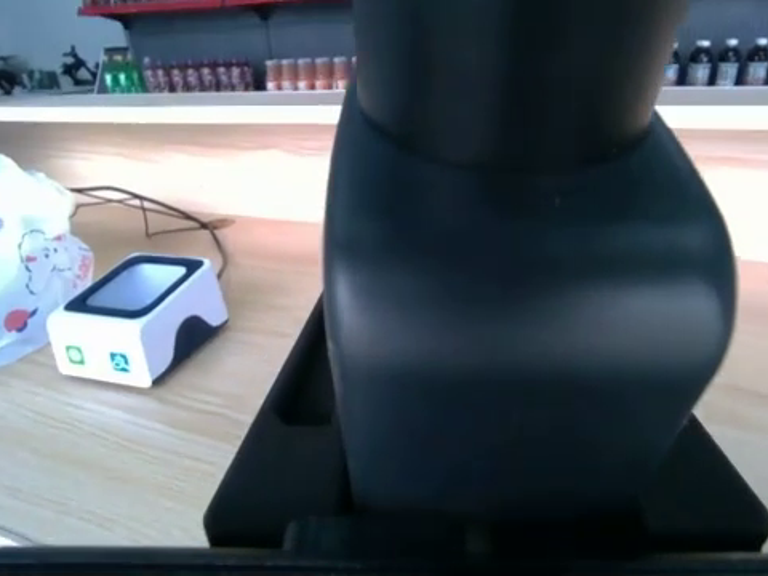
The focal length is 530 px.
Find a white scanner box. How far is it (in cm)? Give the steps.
Location: (149, 312)
Edges: (68, 373), (211, 269)
Apparent size = sqrt((211 - 68)**2 + (373 - 269)**2) = 177 px
Physical size ~ 14.4 cm
Distance from the camera = focal length * physical size / apparent size = 530 * 14.4 / 177 = 43.1 cm
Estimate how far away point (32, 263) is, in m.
0.493
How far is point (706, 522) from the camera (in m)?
0.068
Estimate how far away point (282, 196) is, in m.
0.730
